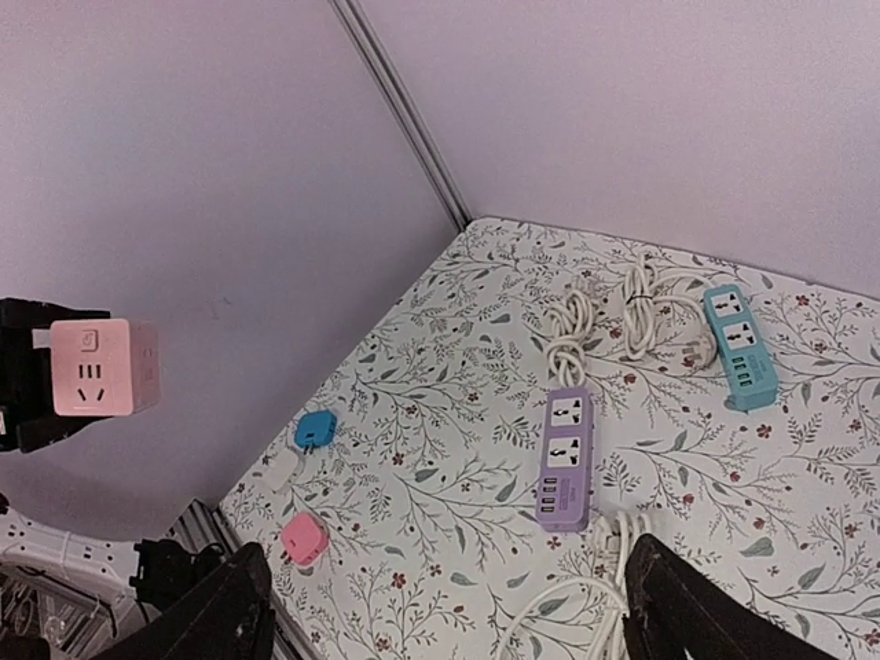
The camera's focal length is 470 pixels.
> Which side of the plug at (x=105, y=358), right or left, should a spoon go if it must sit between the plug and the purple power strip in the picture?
right
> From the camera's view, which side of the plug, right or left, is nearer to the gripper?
right
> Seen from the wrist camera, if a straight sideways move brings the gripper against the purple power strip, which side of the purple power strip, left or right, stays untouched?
right
